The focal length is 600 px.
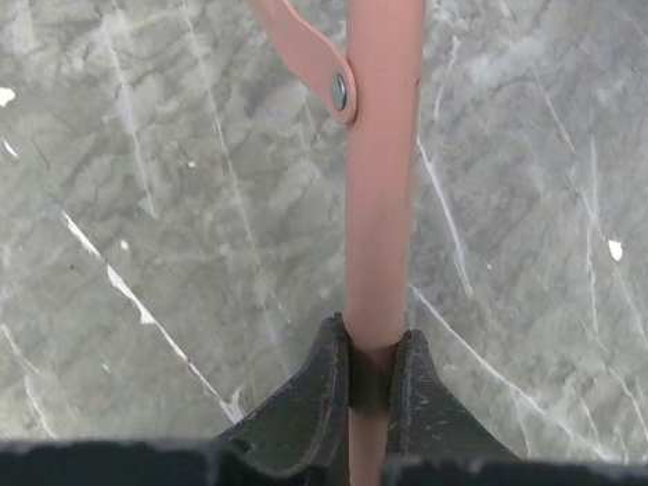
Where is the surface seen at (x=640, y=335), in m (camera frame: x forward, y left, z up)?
(0.247, -0.140, -0.041)

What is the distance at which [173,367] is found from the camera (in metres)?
0.196

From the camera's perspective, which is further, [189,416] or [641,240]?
[641,240]

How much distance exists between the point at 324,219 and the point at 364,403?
135mm

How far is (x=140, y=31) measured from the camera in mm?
228

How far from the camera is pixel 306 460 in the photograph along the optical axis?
0.070 metres

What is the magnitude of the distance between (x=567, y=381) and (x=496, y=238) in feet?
0.213

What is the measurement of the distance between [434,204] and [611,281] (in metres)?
0.090

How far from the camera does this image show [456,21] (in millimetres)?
271

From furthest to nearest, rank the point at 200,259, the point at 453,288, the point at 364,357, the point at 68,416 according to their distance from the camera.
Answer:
the point at 453,288 → the point at 200,259 → the point at 68,416 → the point at 364,357

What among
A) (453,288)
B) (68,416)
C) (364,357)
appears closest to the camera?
(364,357)

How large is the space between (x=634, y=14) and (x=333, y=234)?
0.222m

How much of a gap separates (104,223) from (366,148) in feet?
0.416

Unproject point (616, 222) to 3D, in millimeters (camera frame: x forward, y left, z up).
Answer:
(262, -136, 10)

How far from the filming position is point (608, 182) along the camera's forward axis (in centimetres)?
26.8

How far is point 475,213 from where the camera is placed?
243mm

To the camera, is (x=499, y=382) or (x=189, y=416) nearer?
(x=189, y=416)

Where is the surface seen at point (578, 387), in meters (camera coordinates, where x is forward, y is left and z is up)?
(0.231, -0.104, -0.059)

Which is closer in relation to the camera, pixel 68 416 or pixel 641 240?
pixel 68 416

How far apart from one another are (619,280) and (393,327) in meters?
0.175

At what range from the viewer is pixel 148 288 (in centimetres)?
20.1

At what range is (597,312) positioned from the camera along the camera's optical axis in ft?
0.801

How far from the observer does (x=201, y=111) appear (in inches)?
8.86
